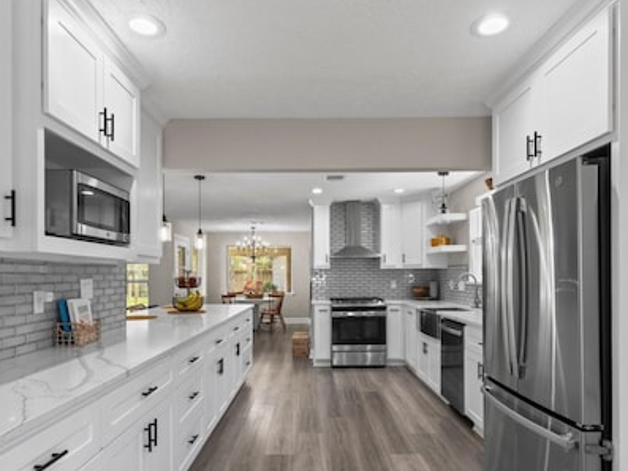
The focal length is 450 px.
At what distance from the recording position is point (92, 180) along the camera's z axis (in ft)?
6.43

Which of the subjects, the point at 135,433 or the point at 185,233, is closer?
the point at 135,433

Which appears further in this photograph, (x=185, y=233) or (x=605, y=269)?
(x=185, y=233)

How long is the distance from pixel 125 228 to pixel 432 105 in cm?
206

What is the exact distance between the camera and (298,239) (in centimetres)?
1207

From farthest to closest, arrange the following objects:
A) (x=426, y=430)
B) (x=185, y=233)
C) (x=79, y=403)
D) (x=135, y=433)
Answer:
(x=185, y=233)
(x=426, y=430)
(x=135, y=433)
(x=79, y=403)

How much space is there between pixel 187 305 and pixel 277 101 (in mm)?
2207

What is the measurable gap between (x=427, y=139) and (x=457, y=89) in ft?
1.68

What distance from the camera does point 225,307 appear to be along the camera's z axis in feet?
15.9

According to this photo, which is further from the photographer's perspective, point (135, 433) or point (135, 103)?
point (135, 103)

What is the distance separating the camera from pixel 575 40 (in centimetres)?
204

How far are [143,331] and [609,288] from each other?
251 centimetres

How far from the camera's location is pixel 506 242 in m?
2.27

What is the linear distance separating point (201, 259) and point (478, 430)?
897 centimetres

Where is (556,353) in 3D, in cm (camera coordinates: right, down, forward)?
(99, 49, 186)

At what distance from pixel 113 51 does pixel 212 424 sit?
8.07ft

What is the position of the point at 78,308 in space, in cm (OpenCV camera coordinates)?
(-123, 39, 231)

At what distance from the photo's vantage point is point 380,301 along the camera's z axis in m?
6.35

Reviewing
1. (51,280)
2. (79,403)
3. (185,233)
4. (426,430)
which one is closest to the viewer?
(79,403)

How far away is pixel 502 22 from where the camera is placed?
2.11 metres

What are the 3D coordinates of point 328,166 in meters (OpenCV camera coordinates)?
(0.10, -0.48, 3.26)

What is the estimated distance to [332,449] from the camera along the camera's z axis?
3.14m

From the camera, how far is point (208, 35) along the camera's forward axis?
7.18ft
